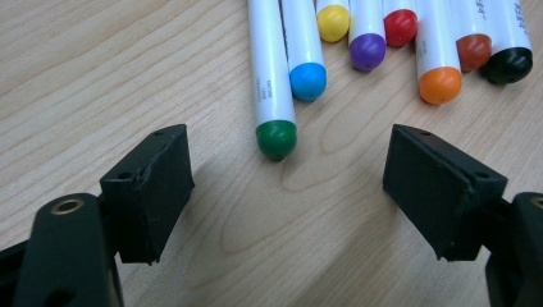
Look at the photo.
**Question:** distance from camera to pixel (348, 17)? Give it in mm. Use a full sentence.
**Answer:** In camera coordinates, pixel (348, 17) has a depth of 122 mm.

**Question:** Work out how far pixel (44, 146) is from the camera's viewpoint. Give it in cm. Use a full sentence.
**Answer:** Pixel (44, 146) is at a depth of 10.8 cm.

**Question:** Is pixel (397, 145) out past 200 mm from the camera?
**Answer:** No.

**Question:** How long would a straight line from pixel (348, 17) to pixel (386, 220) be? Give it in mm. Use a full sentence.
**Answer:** Going straight from pixel (348, 17) to pixel (386, 220) covers 88 mm.

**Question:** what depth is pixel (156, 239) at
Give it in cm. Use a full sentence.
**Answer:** Pixel (156, 239) sits 6.8 cm from the camera.

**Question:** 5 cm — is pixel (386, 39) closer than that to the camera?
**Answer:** No.

